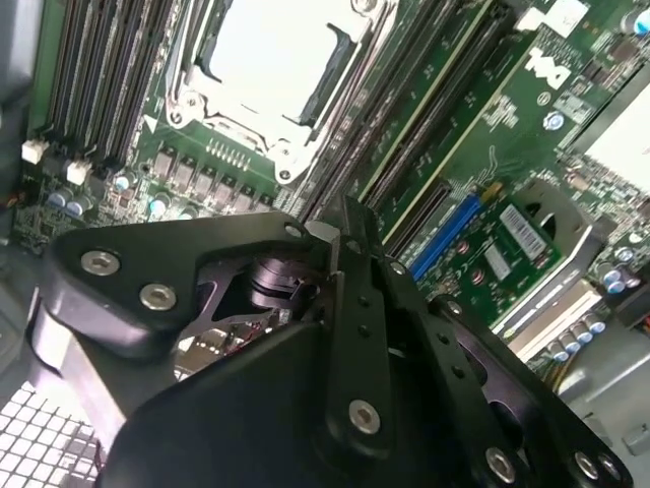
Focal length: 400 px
> Distance of the spot at <516, 322> from the lens (cm)? Leave out the unit.
14.9
> Please report the distance between the lens and the spot at <533, 263>. Report lengths in cm. Leave out the unit.
14.2
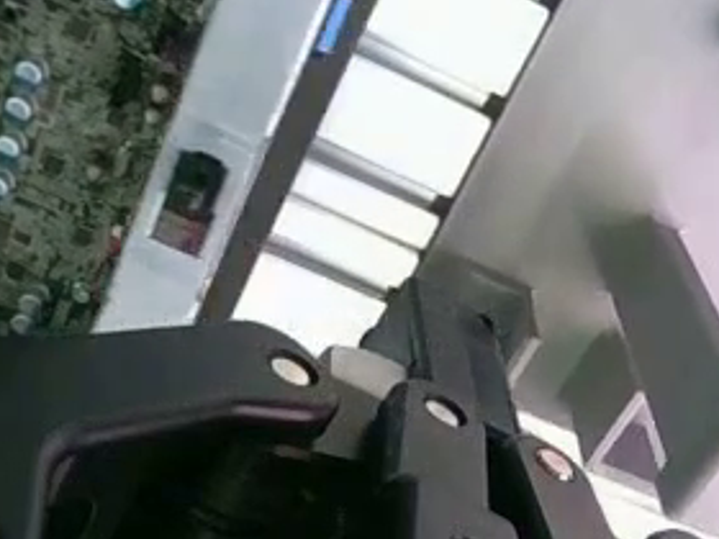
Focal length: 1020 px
> Distance of the spot at <109, 465> from the lens (cm)? Leave out the unit.
9.4
> Please report the distance between the lens and the spot at <389, 391>. Report lengths in cm. Leave out the unit.
13.2
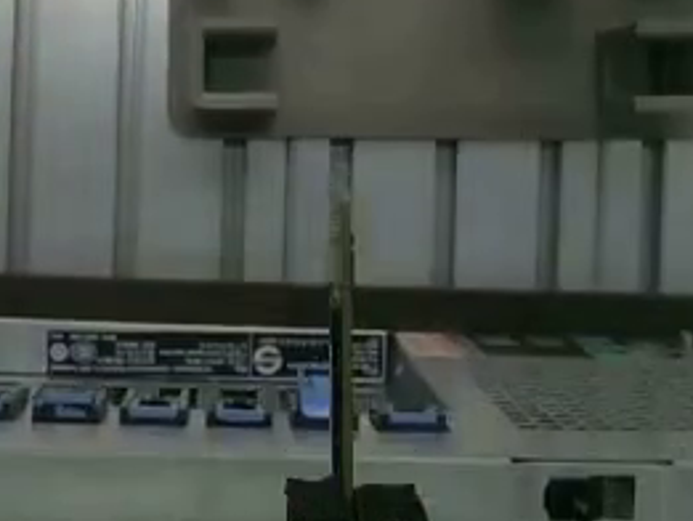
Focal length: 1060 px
> Distance of the spot at <492, 38> from the lens (cm)? Leave out the unit.
38.8
> Please report the distance between the lens and the spot at <258, 307>. Report lengths in cm. Leave out the unit.
38.2
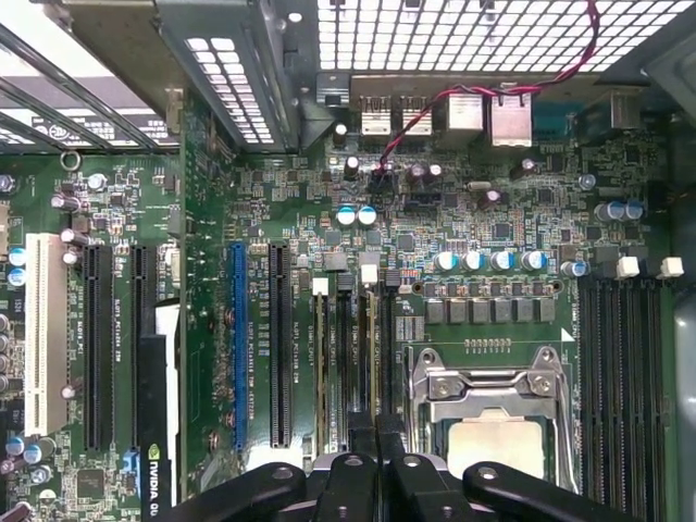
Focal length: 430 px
> Distance of the spot at <657, 84> from the lens (cm)? Leave out the unit.
17.4
> Please report the distance between the lens and the spot at <462, 273>. Report lengths in cm. Leave out the unit.
20.1
